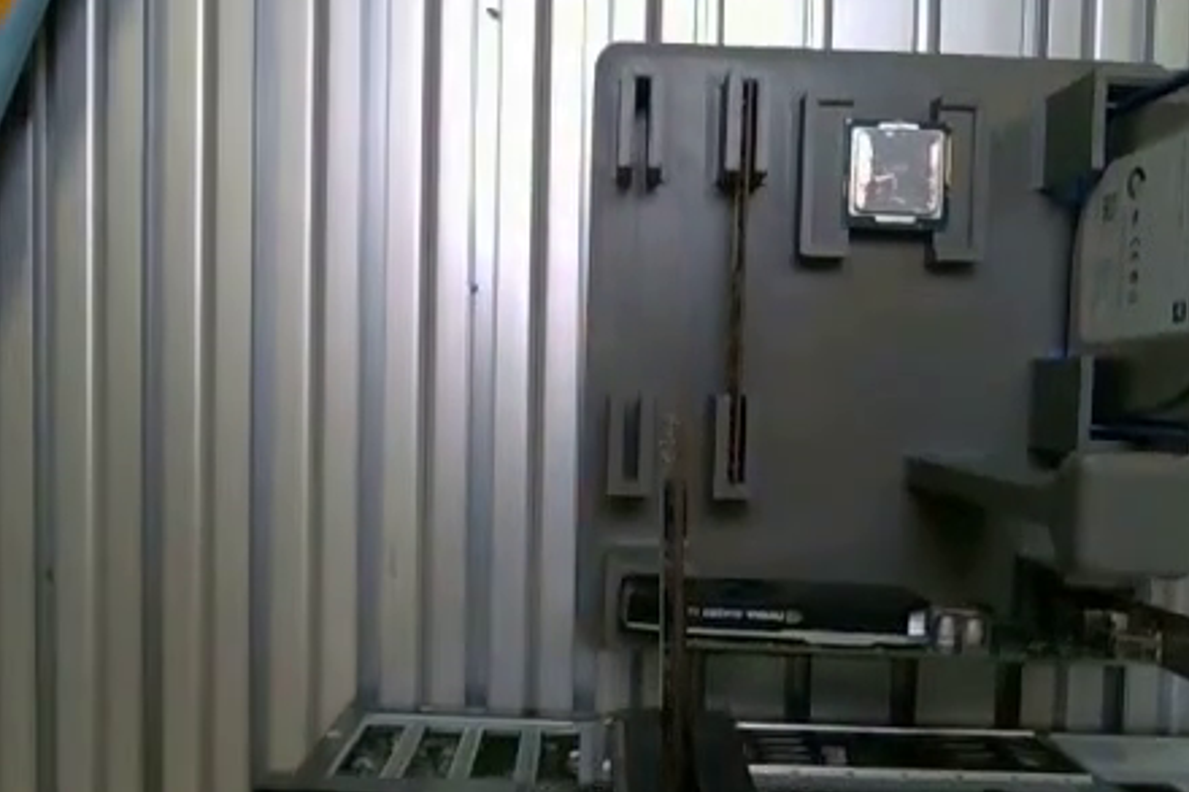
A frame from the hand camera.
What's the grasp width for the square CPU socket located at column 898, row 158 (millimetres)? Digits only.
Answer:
34
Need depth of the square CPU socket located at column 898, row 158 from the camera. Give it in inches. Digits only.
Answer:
14.2
